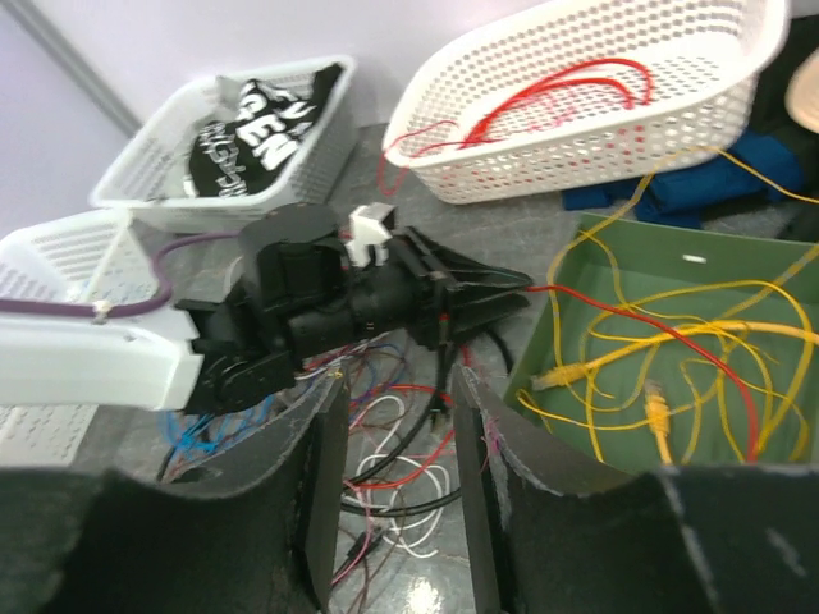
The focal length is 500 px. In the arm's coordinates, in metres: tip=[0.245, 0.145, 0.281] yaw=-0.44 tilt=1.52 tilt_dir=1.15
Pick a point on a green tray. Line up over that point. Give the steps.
Green tray: pixel (649, 250)
Going straight down, the gripper lands at: (539, 552)
Offset right in the image ~ 0.131 m
Offset up in the image ~ 0.212 m
Image right, in the arm's axes = (cos(yaw), sin(yaw)) = (cos(-0.44), sin(-0.44)) = (0.905, -0.426)
Image up, in the arm's axes = (-sin(yaw), cos(yaw)) = (0.426, 0.905)
Move = offset right * image right + offset up * image up = 0.131 * (0.905, -0.426) + 0.212 * (0.426, 0.905) = (0.209, 0.136) m
New position = tip + move = (0.245, 0.145) + (0.209, 0.136) = (0.454, 0.281) m
Distance to move = sqrt(0.209**2 + 0.136**2) = 0.249 m
Already lined up (within 0.02 m)? 0.249 >= 0.02, so no
